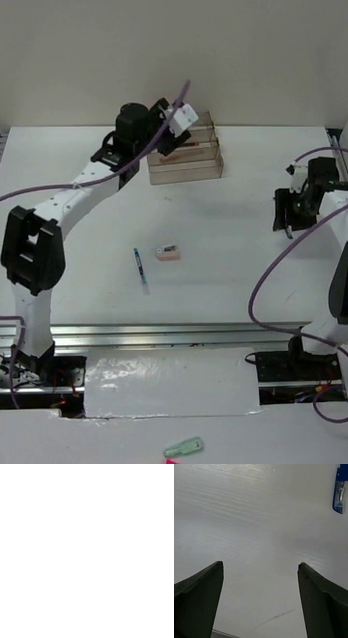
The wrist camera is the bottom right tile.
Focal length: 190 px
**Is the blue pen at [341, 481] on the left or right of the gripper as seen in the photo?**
Right

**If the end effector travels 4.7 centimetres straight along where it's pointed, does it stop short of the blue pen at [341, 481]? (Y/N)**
Y

